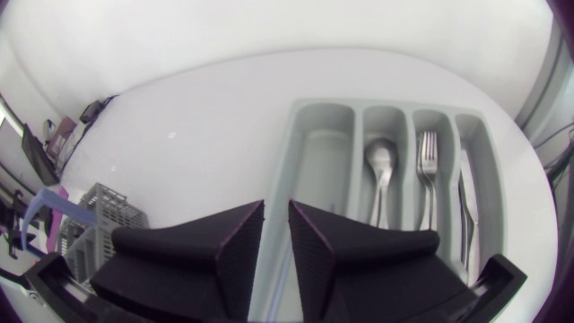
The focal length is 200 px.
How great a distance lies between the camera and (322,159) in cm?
27.2

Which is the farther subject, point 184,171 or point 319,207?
point 184,171

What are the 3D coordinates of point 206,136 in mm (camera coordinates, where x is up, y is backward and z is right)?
(27, -369, -136)

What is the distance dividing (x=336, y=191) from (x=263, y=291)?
0.147 metres

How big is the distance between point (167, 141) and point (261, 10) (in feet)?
1.214

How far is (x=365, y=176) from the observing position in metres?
0.240

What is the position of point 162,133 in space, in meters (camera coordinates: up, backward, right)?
(0.043, -0.427, -0.274)

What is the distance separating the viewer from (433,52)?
352 mm

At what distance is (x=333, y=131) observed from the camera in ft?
0.936

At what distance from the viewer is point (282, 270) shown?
20.5cm

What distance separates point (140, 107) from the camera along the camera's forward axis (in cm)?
56.6

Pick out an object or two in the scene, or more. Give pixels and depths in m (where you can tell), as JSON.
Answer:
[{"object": "knife", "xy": [469, 205]}, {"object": "spoon", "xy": [379, 161], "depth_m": 0.231}, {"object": "fork", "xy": [429, 154], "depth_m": 0.212}, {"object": "organizer", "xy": [313, 170], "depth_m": 0.267}]

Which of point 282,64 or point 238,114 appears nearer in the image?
point 238,114

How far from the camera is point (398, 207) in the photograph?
0.194 m

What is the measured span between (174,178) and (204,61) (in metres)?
0.399

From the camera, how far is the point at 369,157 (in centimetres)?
24.3

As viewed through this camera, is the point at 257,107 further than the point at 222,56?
No

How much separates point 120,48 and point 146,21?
222 mm
